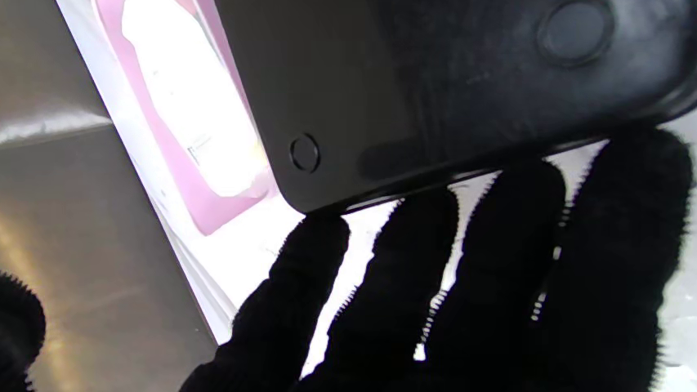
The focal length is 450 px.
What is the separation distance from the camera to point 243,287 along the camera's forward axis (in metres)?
0.381

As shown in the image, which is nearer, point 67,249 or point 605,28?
point 605,28

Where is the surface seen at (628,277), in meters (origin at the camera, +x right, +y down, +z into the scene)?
(0.039, 0.012, 0.069)

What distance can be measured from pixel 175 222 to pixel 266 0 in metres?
0.410

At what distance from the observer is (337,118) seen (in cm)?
10.1

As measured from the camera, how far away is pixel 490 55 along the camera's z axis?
7.9 centimetres

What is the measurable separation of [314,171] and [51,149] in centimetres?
48.4

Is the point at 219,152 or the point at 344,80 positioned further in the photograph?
the point at 219,152

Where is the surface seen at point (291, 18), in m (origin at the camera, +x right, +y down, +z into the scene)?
(-0.013, -0.039, 0.102)

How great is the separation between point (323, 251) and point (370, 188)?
0.021 metres

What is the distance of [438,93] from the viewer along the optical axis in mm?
86

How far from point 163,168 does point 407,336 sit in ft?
1.358

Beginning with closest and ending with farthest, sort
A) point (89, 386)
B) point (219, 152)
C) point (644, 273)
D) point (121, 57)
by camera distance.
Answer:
point (644, 273), point (219, 152), point (121, 57), point (89, 386)

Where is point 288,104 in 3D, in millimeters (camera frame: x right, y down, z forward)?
(-15, -22, 110)

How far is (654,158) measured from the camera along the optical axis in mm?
75

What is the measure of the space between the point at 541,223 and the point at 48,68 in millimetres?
594

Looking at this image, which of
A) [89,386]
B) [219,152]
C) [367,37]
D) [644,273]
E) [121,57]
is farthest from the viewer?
[89,386]

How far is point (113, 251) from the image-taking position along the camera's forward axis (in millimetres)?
466

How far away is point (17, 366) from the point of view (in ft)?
0.195

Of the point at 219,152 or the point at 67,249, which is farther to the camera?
the point at 67,249

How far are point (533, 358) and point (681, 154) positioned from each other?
0.126ft

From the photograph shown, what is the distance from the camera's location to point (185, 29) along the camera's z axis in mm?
189

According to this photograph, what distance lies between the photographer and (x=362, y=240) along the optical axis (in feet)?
0.773
